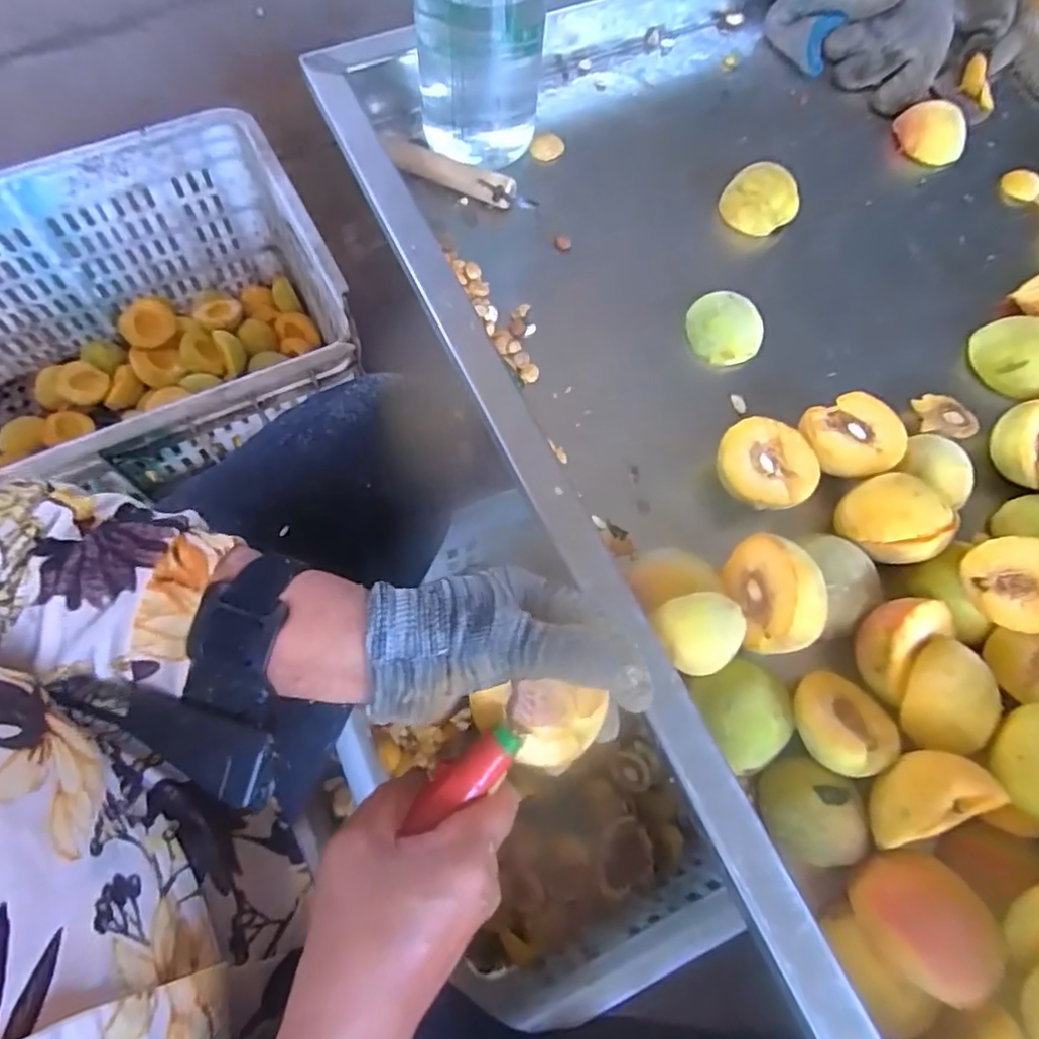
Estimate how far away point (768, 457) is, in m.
0.416
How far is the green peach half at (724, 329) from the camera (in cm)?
48.7
